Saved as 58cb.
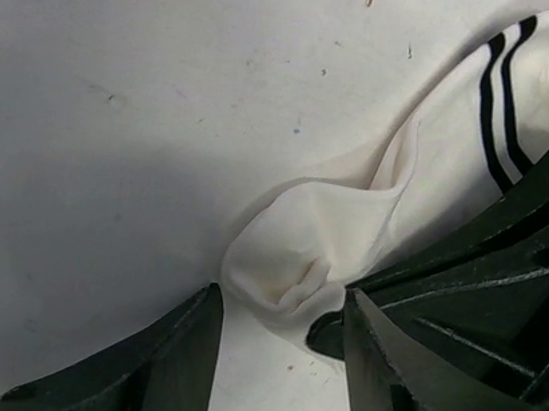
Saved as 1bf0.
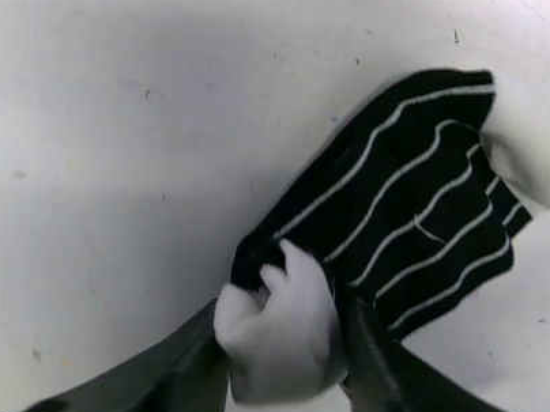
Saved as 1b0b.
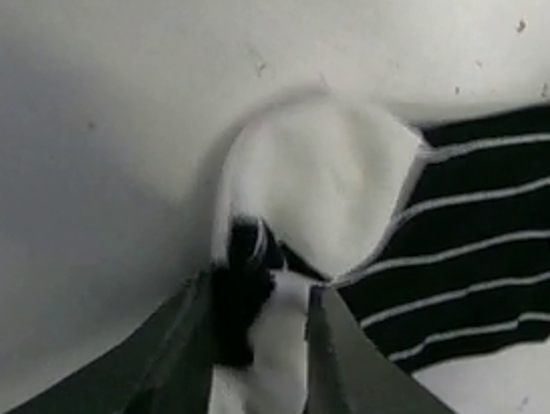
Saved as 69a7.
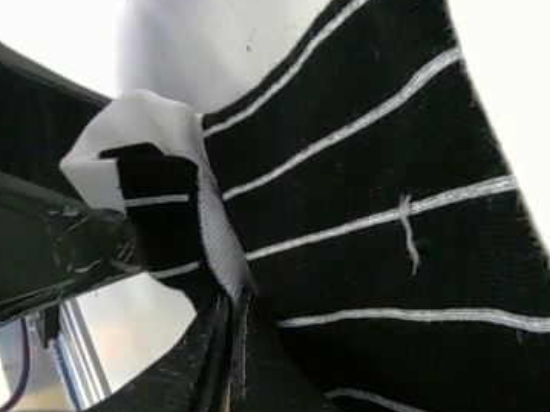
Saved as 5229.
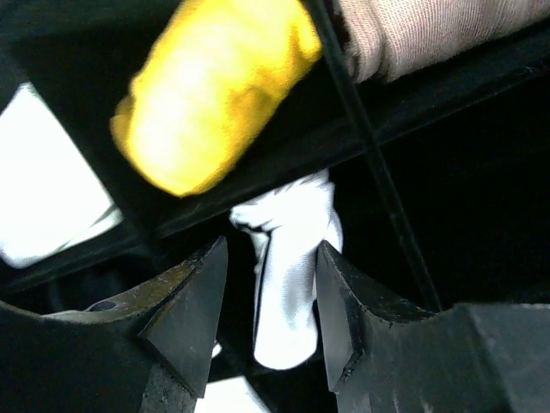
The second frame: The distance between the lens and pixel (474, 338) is 22.0 centimetres.
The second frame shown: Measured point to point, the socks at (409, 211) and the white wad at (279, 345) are 6.6 centimetres apart.
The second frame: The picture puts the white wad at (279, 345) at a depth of 12.6 centimetres.
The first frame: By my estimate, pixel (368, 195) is 16.6 centimetres from the camera.
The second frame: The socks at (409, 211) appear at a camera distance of 16.6 centimetres.
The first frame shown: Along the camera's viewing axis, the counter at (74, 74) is 10.6 centimetres out.
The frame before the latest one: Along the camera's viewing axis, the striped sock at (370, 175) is 10.0 centimetres out.
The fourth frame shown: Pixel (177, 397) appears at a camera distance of 8.2 centimetres.
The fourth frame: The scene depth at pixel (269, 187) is 12.9 centimetres.
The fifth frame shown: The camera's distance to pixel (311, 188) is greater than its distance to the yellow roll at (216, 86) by 2.2 centimetres.
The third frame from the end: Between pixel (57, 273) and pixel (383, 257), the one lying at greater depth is pixel (383, 257).
